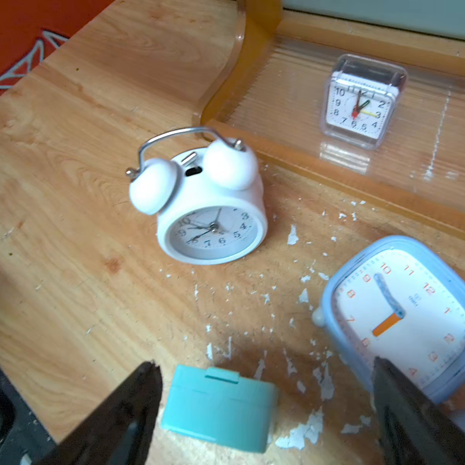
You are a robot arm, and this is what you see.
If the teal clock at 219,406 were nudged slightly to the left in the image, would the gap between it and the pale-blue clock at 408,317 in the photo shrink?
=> no
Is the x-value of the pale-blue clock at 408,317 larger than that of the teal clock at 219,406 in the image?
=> yes
